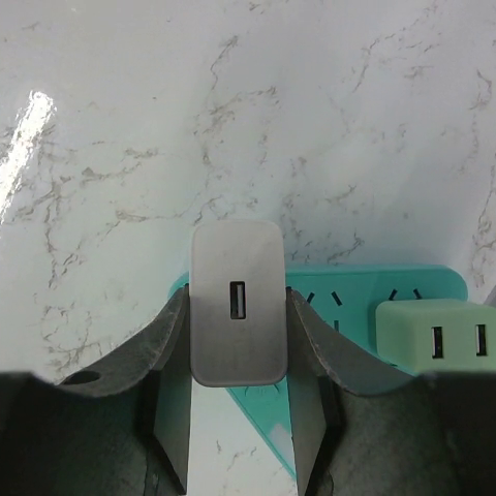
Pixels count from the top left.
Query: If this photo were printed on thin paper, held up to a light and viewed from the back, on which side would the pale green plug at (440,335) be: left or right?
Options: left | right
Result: left
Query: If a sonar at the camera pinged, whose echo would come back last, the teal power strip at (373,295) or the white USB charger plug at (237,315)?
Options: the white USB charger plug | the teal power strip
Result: the teal power strip
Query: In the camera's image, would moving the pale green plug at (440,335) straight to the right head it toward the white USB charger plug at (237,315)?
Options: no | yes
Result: no
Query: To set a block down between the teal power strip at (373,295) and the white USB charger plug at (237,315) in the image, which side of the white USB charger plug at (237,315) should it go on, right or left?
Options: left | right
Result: right
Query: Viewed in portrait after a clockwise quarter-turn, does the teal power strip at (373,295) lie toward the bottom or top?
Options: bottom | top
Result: bottom
